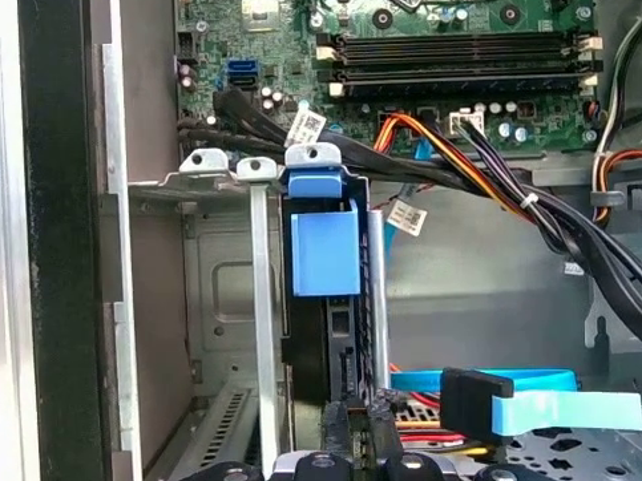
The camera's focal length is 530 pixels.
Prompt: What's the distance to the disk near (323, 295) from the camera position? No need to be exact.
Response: 17cm.

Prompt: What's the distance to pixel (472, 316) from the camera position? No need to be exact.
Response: 33cm.

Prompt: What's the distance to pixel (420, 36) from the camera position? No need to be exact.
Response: 30cm.

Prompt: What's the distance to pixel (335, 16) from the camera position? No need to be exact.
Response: 30cm.

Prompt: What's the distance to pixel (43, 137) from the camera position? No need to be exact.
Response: 15cm.

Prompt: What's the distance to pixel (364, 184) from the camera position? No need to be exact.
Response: 18cm.

